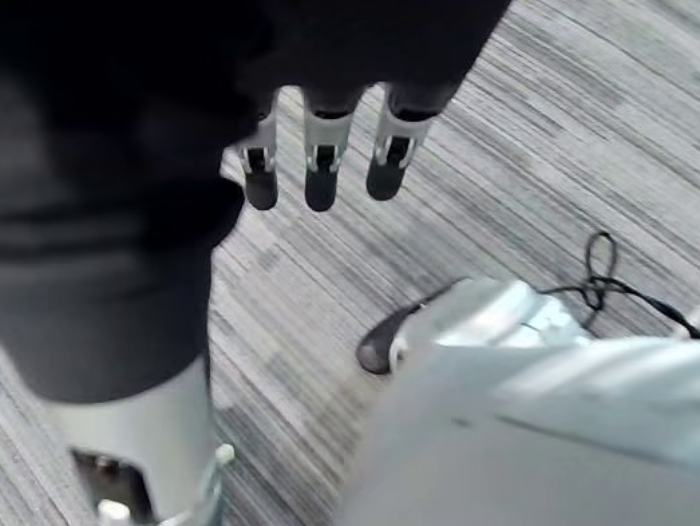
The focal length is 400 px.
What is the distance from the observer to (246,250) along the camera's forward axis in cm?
59.7

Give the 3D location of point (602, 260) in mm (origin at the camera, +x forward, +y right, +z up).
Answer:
(539, 315, 3)

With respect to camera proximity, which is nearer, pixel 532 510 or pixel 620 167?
pixel 532 510

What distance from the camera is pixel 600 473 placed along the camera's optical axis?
7.19 inches

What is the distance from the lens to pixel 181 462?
11.8 cm

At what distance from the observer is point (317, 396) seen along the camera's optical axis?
0.549 metres

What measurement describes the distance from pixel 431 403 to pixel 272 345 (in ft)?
1.101

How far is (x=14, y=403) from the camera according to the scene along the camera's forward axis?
593mm

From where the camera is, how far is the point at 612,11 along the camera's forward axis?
0.592 metres

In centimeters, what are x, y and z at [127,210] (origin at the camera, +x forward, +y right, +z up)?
(4.7, -2.7, 0.6)

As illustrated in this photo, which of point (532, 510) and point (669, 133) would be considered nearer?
point (532, 510)

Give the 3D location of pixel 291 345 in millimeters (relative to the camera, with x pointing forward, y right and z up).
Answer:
(565, -83, -117)

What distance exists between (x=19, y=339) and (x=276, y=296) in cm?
51.1

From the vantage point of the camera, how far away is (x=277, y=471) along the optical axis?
0.538 meters

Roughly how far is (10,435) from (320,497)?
49.4cm

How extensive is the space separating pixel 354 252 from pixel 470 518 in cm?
40.9

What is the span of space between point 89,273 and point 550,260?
57.6 cm

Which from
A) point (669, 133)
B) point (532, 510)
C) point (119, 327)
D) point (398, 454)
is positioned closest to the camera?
point (119, 327)

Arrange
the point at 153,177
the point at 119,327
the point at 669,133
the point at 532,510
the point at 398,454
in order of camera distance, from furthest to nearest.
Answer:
the point at 669,133 > the point at 398,454 > the point at 532,510 > the point at 119,327 > the point at 153,177

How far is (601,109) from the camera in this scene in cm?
57.0

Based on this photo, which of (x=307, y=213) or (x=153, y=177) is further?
(x=307, y=213)

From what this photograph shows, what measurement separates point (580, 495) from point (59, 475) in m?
0.687

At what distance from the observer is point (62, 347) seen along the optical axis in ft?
0.247
